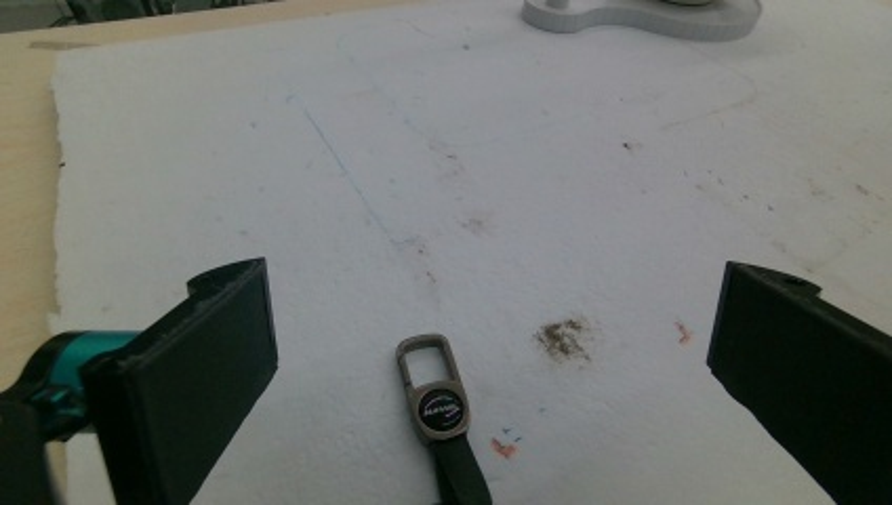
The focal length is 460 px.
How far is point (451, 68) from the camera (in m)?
0.339
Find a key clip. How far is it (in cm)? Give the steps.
Pixel: (438, 398)
Endpoints: (408, 393), (459, 381)
Apparent size = √((459 − 408)² + (393 − 381)²) = 52 px
Physical size ≈ 1.9 cm
Distance = focal length × physical size ÷ apparent size = 460 × 1.9 ÷ 52 = 16.8 cm
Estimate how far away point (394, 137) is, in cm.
27.5
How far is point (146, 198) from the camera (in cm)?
22.5
